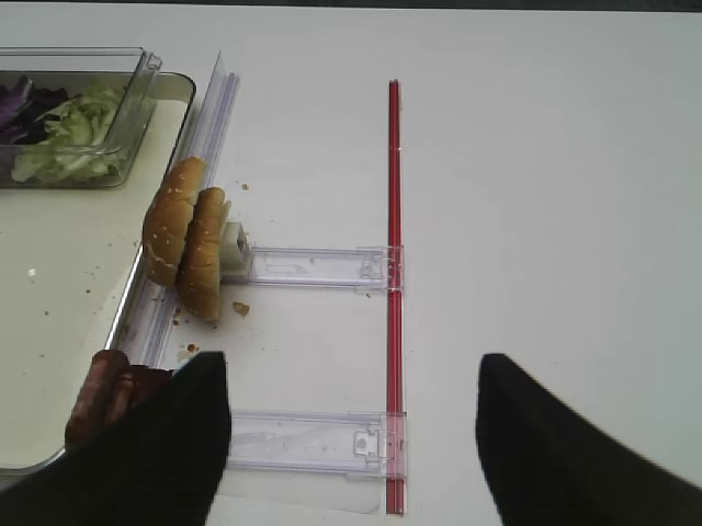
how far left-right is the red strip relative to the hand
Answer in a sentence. Relative to the jaws, the side-to-side position of the red strip is 0.026 meters right.
